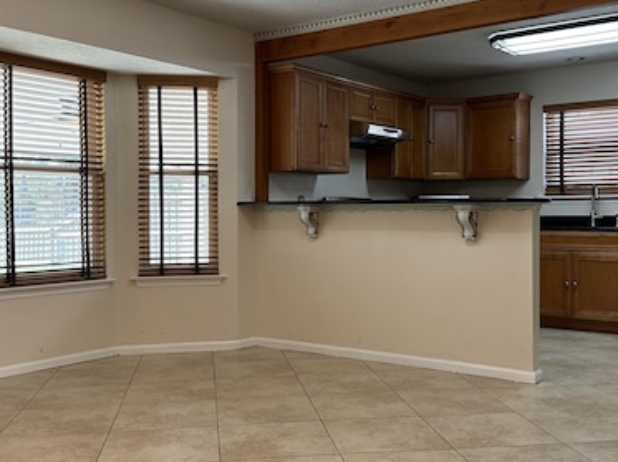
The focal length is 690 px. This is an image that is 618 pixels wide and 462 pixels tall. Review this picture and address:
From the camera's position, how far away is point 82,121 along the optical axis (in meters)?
4.70

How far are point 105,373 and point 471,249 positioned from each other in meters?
2.43

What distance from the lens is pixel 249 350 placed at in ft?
16.7

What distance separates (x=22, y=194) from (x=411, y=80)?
411 cm

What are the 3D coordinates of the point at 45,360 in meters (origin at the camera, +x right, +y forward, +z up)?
(-1.70, 4.49, -0.83)

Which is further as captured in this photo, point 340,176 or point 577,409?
point 340,176

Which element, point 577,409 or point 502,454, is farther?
point 577,409

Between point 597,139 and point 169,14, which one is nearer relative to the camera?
point 169,14

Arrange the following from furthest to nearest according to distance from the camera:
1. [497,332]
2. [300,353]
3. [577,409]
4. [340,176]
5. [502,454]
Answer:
1. [340,176]
2. [300,353]
3. [497,332]
4. [577,409]
5. [502,454]

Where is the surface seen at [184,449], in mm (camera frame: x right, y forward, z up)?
(-527, 2954, -928)

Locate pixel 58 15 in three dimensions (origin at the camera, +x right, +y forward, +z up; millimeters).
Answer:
(-1440, 3956, 1241)

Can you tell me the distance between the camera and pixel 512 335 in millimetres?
4168

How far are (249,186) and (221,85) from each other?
78cm

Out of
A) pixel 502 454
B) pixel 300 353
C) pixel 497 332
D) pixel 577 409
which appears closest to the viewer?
pixel 502 454

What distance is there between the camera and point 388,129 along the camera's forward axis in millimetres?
6047

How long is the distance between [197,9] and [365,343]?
2.55m

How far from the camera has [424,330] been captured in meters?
4.53

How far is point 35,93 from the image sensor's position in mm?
4455

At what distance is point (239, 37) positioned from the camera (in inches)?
201

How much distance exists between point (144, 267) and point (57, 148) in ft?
3.37

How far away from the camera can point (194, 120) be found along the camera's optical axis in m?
5.04

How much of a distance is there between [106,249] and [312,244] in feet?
4.77

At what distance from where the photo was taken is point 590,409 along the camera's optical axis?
3529mm
